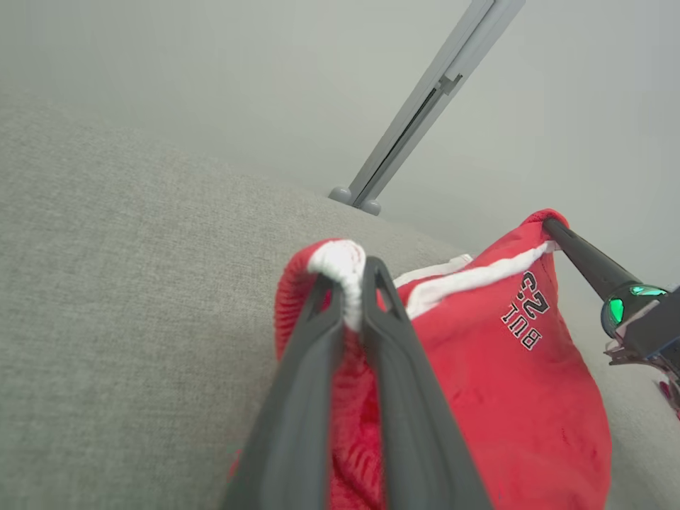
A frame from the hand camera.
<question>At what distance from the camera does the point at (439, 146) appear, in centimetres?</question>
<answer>Roughly 61.2 cm.</answer>
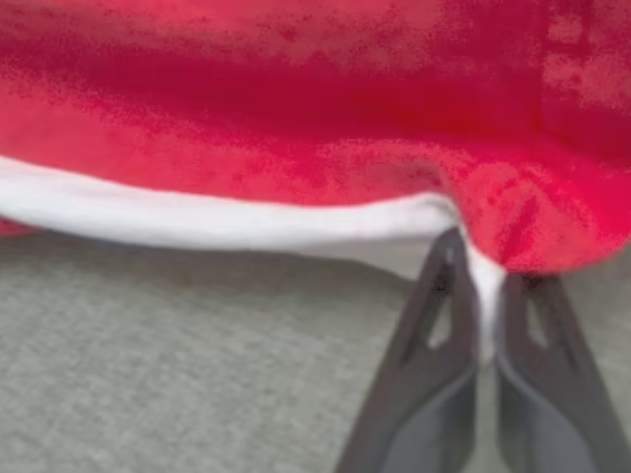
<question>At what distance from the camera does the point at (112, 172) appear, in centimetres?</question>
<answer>Roughly 13.7 cm.</answer>
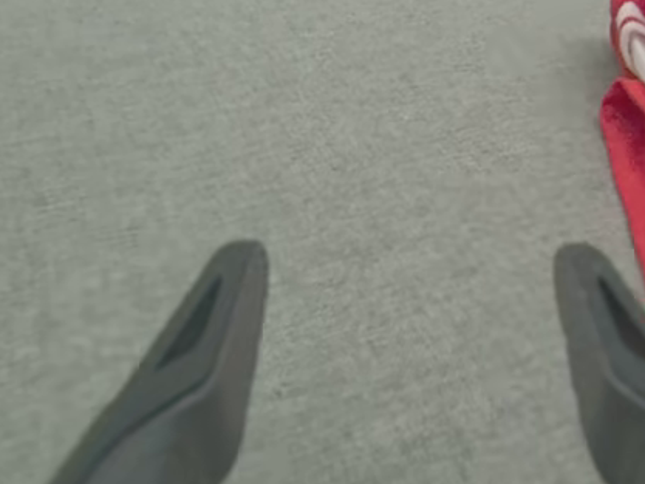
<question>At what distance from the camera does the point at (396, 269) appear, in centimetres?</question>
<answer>Roughly 16.5 cm.</answer>
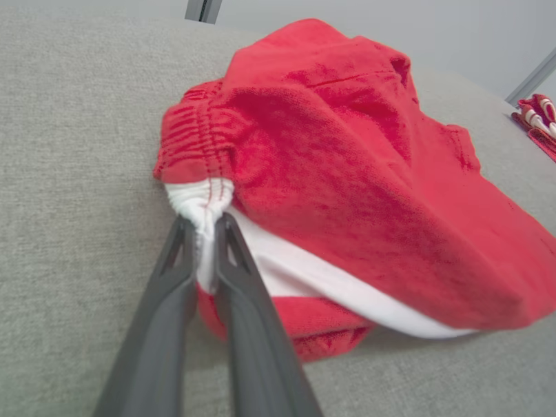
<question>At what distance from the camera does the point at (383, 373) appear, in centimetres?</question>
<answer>Roughly 14.8 cm.</answer>
